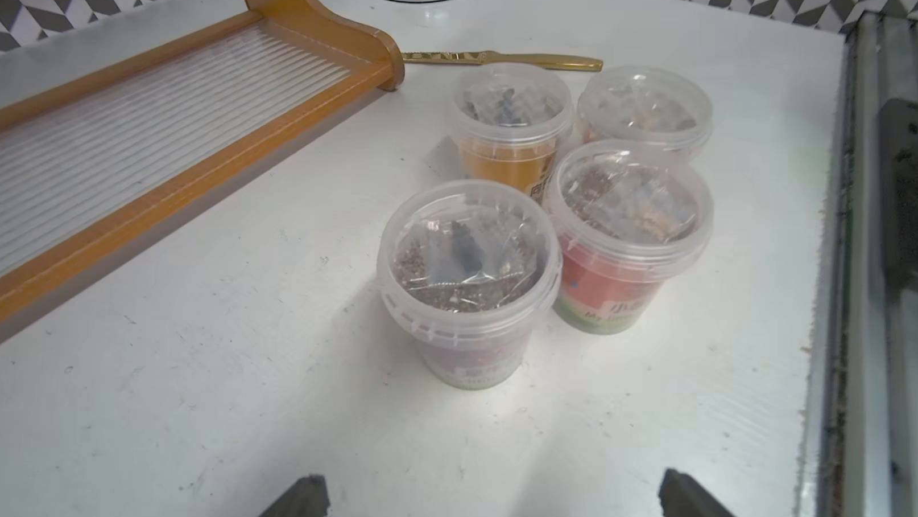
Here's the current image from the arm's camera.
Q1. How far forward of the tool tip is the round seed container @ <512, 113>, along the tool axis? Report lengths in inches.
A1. 6.0

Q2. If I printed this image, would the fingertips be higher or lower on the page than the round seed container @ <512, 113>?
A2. lower

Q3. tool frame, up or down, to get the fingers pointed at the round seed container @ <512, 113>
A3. up

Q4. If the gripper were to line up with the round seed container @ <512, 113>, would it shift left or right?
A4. right

